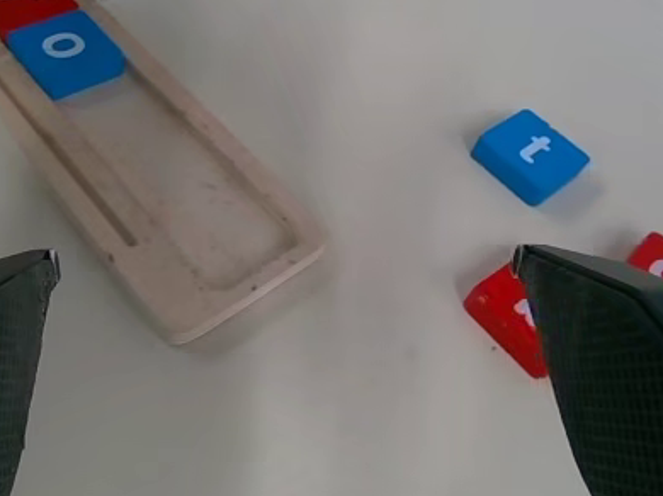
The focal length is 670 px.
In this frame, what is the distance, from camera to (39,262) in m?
0.098

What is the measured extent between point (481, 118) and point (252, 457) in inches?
6.20

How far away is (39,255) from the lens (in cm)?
10.1

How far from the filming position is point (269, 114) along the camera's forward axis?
0.245 meters

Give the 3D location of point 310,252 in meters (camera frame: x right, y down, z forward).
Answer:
(-0.007, 0.001, 0.214)

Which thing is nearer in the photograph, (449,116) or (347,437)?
(347,437)

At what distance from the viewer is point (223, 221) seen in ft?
0.707

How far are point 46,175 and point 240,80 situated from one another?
0.270 ft

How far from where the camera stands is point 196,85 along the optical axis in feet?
0.809

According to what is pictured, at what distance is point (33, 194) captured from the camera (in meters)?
0.215

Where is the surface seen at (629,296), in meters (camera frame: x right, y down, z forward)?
(0.033, 0.005, 0.079)

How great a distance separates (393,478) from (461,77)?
0.545ft

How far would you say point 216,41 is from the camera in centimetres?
26.3

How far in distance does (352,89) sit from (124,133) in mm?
90

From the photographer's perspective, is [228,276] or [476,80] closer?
[228,276]

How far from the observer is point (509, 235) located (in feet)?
0.766

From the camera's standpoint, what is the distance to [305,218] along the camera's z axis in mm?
219

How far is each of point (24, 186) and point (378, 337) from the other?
12.7 centimetres

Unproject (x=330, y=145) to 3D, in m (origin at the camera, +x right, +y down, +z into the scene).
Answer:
(-0.001, -0.037, 0.241)

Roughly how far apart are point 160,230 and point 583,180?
0.154 meters

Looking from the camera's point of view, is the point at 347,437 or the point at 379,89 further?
the point at 379,89
